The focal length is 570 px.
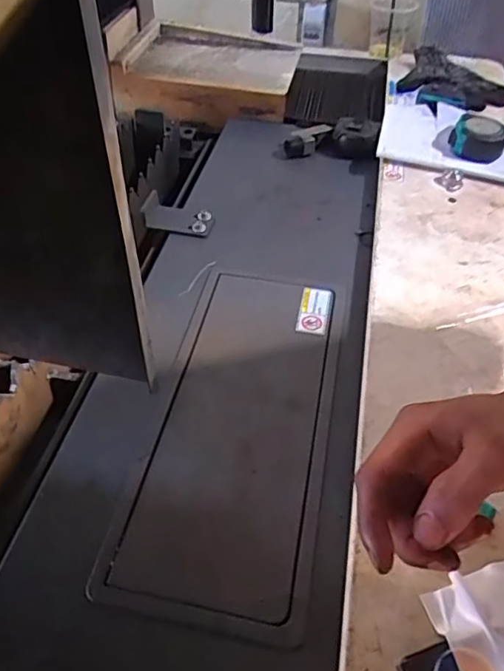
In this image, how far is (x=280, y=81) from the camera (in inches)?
38.07

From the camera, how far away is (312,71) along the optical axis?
42.05 inches

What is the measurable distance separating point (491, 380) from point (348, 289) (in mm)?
185

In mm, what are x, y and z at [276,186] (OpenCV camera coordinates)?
(35, -216, 818)

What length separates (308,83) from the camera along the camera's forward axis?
104.1 centimetres

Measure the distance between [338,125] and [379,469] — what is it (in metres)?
0.700

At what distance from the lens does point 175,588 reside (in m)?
0.415

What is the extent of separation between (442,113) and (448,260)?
1.155 feet

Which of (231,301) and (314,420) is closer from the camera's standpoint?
(314,420)

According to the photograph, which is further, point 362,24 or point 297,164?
point 362,24

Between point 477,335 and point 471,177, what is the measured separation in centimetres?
31.2

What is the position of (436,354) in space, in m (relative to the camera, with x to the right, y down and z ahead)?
(0.181, 0.018, 0.567)

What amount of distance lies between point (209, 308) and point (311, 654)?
355mm

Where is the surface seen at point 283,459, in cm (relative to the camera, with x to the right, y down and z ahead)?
(2.6, 10.6, 49.4)

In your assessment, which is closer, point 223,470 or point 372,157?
point 223,470

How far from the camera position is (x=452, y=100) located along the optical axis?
35.34 inches

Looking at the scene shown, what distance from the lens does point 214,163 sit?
85.6cm

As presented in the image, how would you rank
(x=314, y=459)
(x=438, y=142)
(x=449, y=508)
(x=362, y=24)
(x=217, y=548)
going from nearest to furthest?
(x=449, y=508) < (x=217, y=548) < (x=314, y=459) < (x=438, y=142) < (x=362, y=24)

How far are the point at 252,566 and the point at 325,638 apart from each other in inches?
2.72

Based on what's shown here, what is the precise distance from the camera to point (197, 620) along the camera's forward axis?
40.3 cm

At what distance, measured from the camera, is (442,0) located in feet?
6.054

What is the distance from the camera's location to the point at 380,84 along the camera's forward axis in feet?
3.659

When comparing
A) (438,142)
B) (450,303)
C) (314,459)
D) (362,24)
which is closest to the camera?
(314,459)
